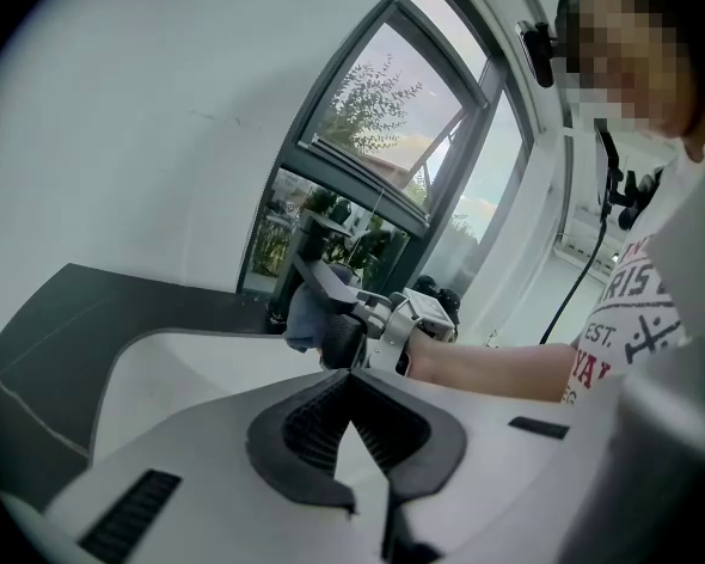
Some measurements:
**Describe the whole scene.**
Black gripper jaws on a pale grey body fill the foreground, with a dark veined surface and a white wall to the left. A person with a blurred face and a white printed T-shirt stands on the right, reaching toward the middle with a grey and black device. Behind them, a dark-framed window with an open pane looks out on greenery and a cloudy sky.

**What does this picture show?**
A wide-angle view past black gripper jaws shows a person in a white printed T-shirt holding out a handheld device near a window.

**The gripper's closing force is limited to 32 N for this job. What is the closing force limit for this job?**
32 N

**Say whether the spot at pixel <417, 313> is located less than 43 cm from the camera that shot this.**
Yes.

